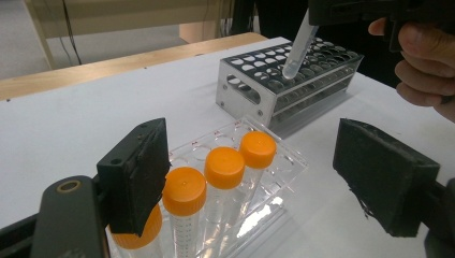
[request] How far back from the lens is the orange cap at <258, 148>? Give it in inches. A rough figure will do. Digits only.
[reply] 5
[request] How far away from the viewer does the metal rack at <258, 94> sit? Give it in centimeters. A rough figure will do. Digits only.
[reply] 31
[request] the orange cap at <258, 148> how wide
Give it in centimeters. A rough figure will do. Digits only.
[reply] 2
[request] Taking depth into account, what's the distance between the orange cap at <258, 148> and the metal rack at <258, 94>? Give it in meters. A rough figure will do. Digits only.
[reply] 0.19
